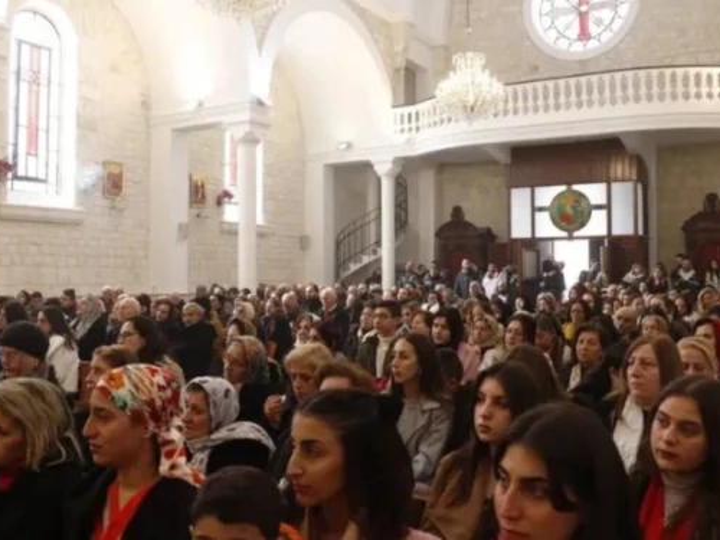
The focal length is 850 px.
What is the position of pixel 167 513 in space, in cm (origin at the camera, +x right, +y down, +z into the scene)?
(-57, 72, 251)

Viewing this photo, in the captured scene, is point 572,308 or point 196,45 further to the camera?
point 196,45

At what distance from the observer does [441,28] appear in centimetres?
2208

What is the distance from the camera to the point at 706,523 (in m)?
2.41

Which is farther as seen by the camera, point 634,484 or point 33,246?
point 33,246

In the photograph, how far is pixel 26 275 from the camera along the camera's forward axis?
14566mm

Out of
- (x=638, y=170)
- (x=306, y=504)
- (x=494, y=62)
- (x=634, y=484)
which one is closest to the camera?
(x=306, y=504)

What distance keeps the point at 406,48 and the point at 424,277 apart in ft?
19.7

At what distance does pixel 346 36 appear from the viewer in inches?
742

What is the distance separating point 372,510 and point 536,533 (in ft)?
2.10

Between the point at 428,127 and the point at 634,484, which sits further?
the point at 428,127

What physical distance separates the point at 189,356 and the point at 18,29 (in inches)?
371

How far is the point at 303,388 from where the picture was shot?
423 centimetres

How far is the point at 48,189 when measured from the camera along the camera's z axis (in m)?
15.3

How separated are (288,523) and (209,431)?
1385 millimetres

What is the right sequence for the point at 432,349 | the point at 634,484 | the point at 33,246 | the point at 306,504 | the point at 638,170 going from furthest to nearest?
the point at 638,170 → the point at 33,246 → the point at 432,349 → the point at 634,484 → the point at 306,504

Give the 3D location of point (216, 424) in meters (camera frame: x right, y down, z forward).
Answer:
(-0.63, 0.68, 3.74)

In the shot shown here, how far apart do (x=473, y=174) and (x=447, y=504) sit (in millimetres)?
18964

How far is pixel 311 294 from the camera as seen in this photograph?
12.9 metres

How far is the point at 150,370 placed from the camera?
2.70 metres

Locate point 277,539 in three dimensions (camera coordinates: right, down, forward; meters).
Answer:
(-0.19, 0.63, 1.98)

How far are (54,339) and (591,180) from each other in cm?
1368

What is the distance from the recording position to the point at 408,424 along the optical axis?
413cm
